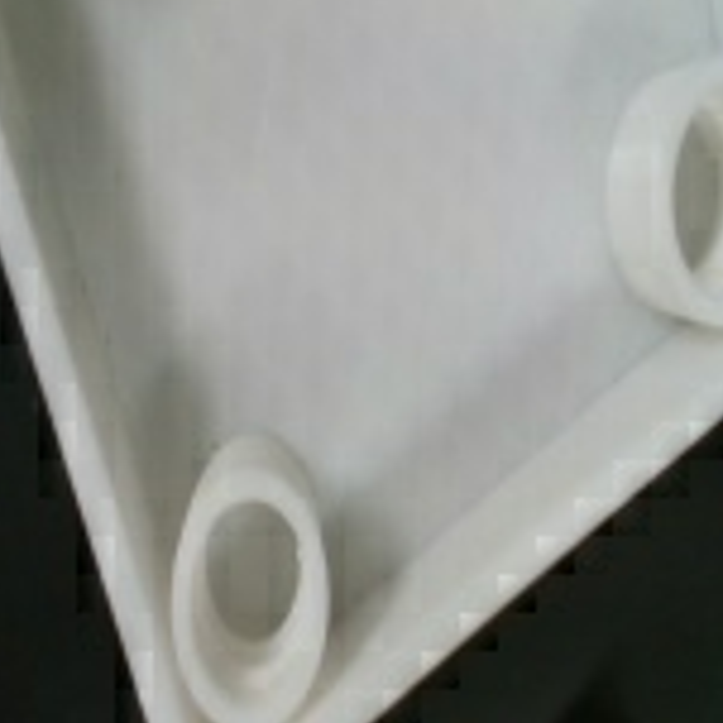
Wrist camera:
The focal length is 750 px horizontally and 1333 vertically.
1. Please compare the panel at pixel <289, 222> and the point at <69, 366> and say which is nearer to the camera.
The point at <69, 366>, it seems.
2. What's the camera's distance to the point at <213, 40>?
The point at <213, 40> sits about 17.3 cm away.
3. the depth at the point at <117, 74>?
The depth is 17.1 cm.
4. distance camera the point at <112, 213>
I'd say 17.2 cm.
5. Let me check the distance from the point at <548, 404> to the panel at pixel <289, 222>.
I'd say 6.9 cm.
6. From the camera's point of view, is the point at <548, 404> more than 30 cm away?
no
